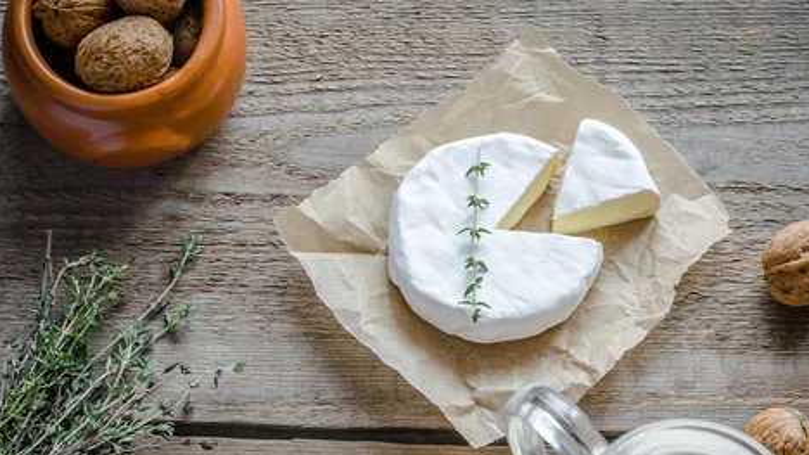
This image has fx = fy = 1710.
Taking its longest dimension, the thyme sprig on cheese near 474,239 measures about 0.072 m.
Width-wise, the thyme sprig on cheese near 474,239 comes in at 0.013 m.
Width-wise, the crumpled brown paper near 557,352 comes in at 0.169 m.
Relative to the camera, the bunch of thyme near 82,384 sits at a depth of 0.701 m.
